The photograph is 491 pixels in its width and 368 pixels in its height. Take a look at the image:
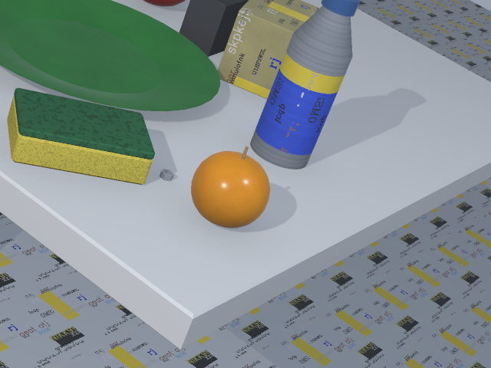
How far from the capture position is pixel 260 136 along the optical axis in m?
0.948

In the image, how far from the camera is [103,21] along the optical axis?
107.9cm

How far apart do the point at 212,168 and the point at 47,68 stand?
0.760 ft

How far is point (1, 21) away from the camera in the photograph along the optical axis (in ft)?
3.265

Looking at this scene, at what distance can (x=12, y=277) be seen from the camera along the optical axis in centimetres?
212.5

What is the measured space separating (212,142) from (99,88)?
0.361 ft

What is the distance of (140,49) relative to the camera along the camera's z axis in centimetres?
106.0

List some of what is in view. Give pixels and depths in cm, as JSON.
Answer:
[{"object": "bottle", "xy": [305, 86], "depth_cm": 91.2}, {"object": "plate", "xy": [104, 54], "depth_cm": 101.8}]

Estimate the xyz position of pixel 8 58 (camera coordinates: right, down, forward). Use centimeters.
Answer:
(-20.1, -10.7, 91.9)

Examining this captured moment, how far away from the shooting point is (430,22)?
4815mm

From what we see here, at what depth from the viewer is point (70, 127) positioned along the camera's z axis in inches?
31.85

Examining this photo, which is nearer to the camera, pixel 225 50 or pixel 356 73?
pixel 225 50

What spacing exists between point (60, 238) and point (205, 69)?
13.12 inches

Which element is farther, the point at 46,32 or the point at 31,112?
the point at 46,32

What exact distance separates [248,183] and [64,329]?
1.326 m

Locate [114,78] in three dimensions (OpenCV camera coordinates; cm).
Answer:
(-11.8, -9.6, 97.9)

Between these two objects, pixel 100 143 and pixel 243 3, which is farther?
pixel 243 3

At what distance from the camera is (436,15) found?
16.268 feet
